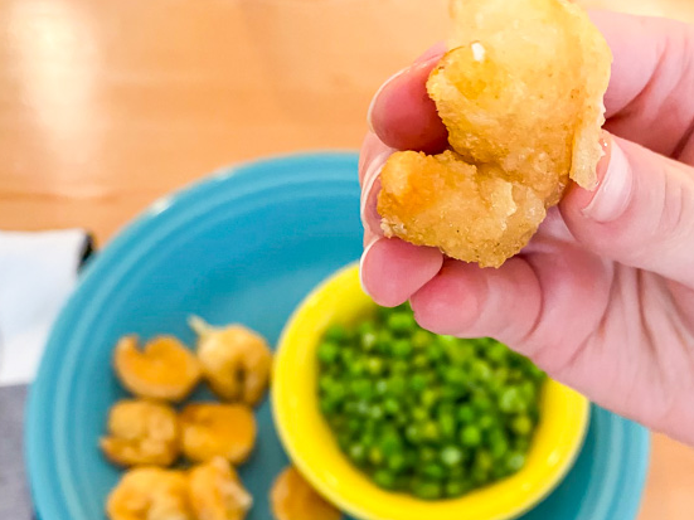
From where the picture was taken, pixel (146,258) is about 0.52 m away.
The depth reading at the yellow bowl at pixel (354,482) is 0.48 m.
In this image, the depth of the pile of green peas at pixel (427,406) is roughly 0.50 m.
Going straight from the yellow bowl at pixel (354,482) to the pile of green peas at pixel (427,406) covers 0.05 m.
